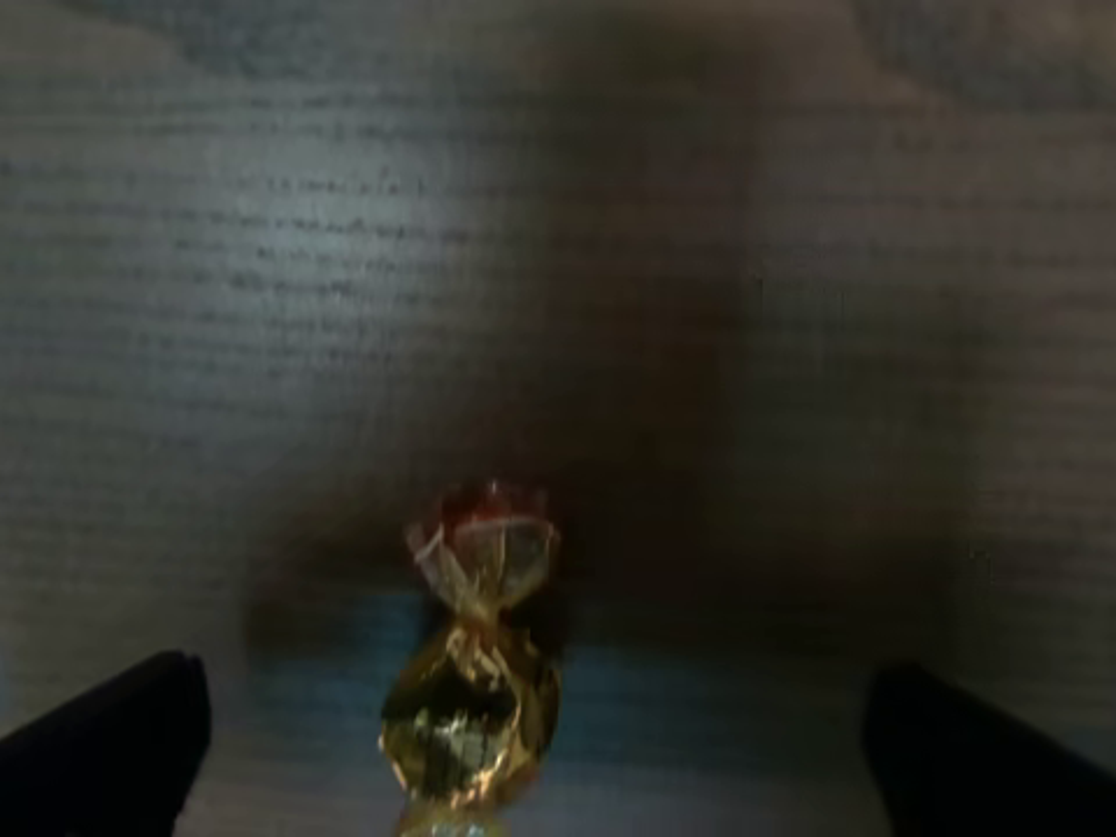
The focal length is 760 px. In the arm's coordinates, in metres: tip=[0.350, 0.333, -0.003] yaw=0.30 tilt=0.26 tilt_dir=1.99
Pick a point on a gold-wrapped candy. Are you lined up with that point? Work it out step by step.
Gold-wrapped candy: at (473, 694)
Spot straight below the gripper: (546, 659)
Error right in the picture ~ -0.009 m
Error up in the picture ~ -0.001 m
Picture right, in the arm's axes = (cos(yaw), sin(yaw)) = (cos(0.30), sin(0.30)) = (0.955, 0.296)
Picture up, in the arm's axes = (-sin(yaw), cos(yaw)) = (-0.296, 0.955)
Move = error right * picture right + error up * picture up = -0.009 * (0.955, 0.296) + (-0.001) * (-0.296, 0.955) = (-0.008, -0.004) m
Goal = tip + move = (0.350, 0.333) + (-0.008, -0.004) = (0.342, 0.329) m
Distance to move = sqrt((-0.008)**2 + (-0.004)**2) = 0.009 m
Lined up (within 0.02 m)? 0.009 < 0.02, so yes
